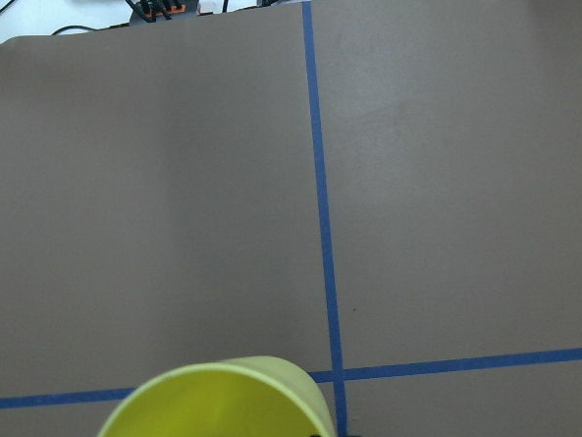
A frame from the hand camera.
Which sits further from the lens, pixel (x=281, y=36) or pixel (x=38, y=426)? pixel (x=281, y=36)
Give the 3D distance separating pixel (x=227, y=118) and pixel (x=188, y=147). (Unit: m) roughly 0.052 metres
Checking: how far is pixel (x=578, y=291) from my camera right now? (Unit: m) roughly 0.410 metres
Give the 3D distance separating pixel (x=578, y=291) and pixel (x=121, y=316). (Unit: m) roughly 0.432 metres
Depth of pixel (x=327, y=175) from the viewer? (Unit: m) roughly 0.461 metres
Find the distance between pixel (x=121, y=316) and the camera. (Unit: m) roughly 0.446 metres
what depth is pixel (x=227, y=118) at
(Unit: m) roughly 0.488 metres
